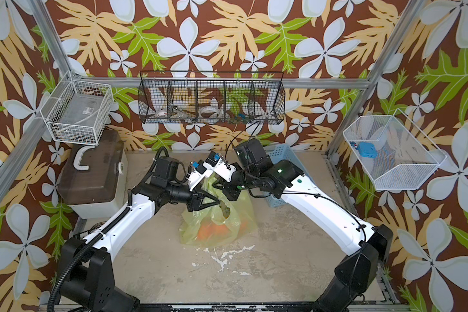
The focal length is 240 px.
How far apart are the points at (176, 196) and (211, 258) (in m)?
0.33
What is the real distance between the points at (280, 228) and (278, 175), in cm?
50.2
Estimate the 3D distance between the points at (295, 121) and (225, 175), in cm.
64.8
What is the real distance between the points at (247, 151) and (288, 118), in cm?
63.6
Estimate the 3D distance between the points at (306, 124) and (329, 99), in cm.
14.9
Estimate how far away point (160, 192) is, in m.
0.61
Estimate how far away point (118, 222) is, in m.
0.51
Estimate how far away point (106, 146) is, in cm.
96.1
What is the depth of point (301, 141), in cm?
121.9
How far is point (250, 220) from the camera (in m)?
0.85
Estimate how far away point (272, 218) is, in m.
0.99
